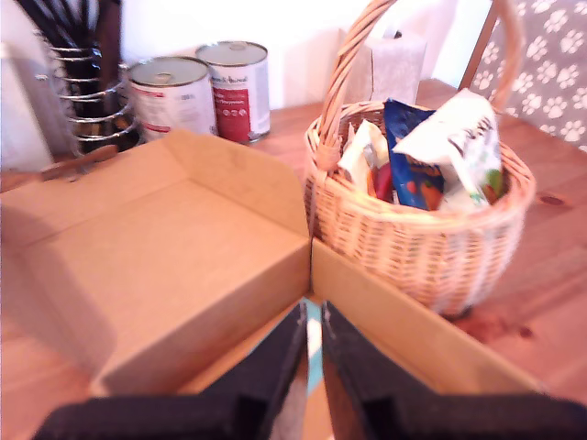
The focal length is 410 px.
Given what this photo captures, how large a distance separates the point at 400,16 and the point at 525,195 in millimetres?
533

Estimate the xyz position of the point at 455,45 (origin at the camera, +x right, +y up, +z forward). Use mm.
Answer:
(307, 355, 823)

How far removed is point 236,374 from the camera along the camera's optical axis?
0.288 ft

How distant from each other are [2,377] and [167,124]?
32.4 cm

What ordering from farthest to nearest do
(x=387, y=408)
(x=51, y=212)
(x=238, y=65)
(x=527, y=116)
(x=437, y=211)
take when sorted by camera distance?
1. (x=527, y=116)
2. (x=238, y=65)
3. (x=51, y=212)
4. (x=437, y=211)
5. (x=387, y=408)

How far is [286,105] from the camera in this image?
73.4 centimetres

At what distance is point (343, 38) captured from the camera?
26.77 inches

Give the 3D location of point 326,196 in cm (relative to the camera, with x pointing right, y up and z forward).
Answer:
(2.2, 2.4, 34.8)

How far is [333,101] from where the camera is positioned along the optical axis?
0.314 meters

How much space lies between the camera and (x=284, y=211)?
0.365 metres

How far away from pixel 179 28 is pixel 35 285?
412mm

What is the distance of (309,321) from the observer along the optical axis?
36.6cm

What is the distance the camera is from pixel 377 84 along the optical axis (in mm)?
635

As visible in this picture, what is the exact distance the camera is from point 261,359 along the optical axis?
0.306ft

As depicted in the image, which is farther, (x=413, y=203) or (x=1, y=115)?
(x=1, y=115)

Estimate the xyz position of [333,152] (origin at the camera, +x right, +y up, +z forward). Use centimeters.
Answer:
(2.7, 5.9, 33.7)

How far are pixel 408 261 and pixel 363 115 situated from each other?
0.616 feet

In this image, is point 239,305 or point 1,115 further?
point 1,115

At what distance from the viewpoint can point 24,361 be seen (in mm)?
335

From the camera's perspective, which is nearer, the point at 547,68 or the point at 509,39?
the point at 509,39

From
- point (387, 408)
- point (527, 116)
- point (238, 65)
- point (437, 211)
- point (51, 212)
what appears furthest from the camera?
point (527, 116)

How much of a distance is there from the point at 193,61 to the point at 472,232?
1.406 feet

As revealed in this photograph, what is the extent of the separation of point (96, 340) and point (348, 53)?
264 millimetres
